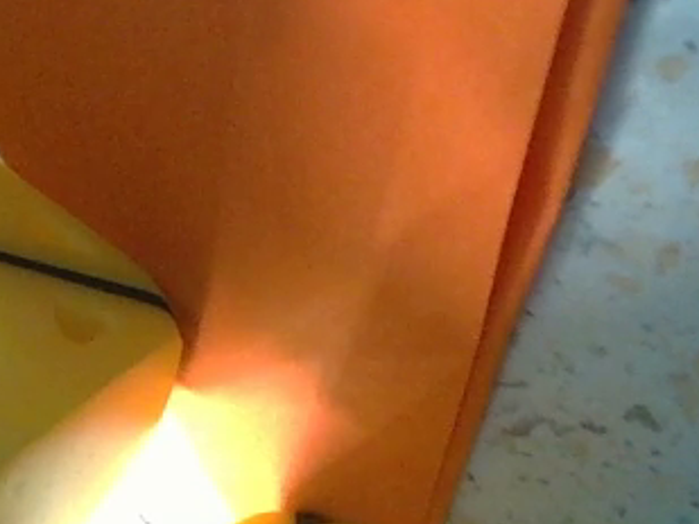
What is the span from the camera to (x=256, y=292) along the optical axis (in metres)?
0.079

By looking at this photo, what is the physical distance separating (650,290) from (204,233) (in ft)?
0.124

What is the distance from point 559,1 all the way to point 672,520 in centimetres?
4.0

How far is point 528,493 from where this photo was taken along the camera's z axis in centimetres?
7.5

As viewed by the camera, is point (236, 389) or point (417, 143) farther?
point (236, 389)

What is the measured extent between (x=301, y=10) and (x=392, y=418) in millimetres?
35

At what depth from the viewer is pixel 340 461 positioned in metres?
0.083

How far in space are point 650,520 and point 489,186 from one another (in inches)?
1.17

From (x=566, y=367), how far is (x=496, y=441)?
0.011m

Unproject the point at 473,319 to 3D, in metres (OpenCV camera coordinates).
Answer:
(0.009, 0.004, 0.068)

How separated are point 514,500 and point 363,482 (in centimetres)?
1.4

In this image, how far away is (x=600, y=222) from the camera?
0.061m

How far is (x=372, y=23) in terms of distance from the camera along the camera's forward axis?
6.0cm

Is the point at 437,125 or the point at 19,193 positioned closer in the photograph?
the point at 437,125

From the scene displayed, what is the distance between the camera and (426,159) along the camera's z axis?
0.208 ft

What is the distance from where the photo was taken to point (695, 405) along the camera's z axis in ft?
0.208

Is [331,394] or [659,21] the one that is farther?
[331,394]

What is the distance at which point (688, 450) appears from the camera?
65 millimetres

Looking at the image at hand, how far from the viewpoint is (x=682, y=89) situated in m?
0.054

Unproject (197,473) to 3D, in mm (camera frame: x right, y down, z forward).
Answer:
(-17, 23, 98)

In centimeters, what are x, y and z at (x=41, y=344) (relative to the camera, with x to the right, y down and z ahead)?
(-2.3, 0.6, 6.6)
